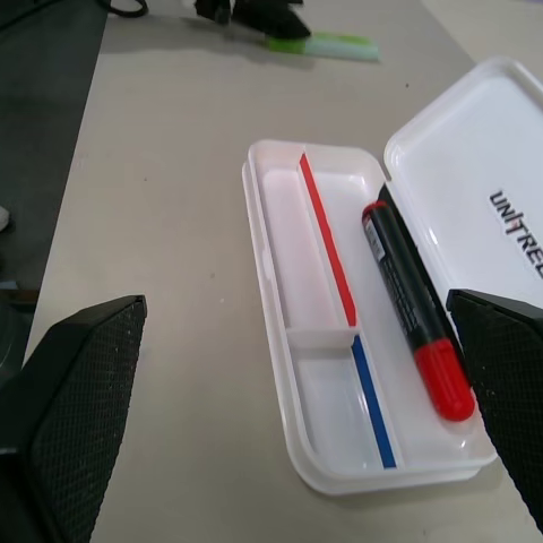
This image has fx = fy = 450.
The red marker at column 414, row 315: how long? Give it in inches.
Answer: 5.0 inches
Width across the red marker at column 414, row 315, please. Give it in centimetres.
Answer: 1.8 centimetres
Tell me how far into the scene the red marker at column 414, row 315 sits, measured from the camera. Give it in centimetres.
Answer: 22.9 centimetres
